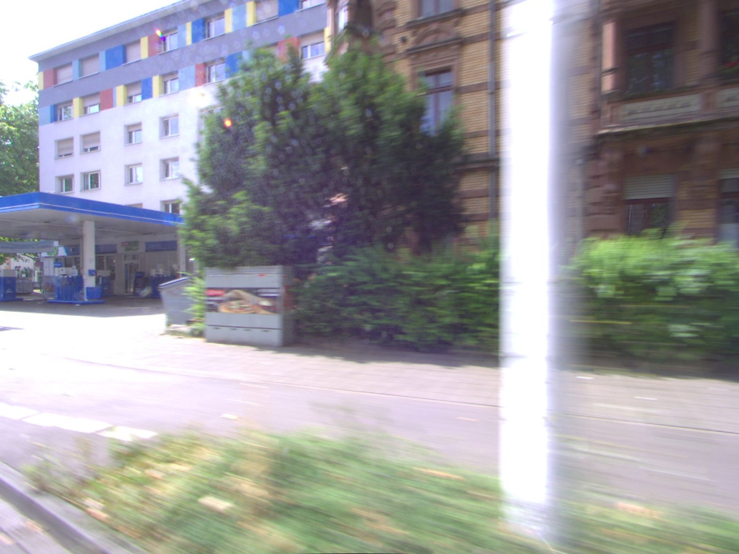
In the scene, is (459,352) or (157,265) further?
(157,265)

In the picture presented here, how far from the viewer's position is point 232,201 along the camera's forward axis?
10.0 metres

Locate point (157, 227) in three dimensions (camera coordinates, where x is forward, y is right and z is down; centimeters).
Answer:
(2751, -1308, -293)

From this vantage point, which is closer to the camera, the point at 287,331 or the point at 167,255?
the point at 287,331

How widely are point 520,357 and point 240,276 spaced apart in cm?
561

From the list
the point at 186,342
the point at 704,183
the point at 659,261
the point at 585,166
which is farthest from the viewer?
the point at 704,183

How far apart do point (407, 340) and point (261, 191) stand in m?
4.10

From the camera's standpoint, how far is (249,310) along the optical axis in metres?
9.21

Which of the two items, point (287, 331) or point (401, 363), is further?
point (287, 331)

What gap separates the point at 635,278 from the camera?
6765 mm

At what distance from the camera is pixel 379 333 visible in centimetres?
861

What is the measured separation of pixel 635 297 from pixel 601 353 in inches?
36.9

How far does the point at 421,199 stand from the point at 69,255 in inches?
1453

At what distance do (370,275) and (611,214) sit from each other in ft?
24.1

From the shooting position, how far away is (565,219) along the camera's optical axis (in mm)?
2056

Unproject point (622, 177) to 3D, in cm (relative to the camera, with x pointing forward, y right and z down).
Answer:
(1194, 648, -244)

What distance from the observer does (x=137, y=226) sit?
88.4 ft

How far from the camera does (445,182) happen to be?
914 centimetres

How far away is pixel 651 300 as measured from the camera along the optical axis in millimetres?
6748

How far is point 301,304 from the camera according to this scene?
30.5ft

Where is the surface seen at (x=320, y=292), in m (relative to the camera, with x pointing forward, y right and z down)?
(8.56, -0.93, 0.27)

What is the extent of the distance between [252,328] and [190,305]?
155 inches

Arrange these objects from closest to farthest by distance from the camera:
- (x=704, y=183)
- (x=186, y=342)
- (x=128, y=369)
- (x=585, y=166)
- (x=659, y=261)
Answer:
(x=585, y=166), (x=659, y=261), (x=128, y=369), (x=186, y=342), (x=704, y=183)
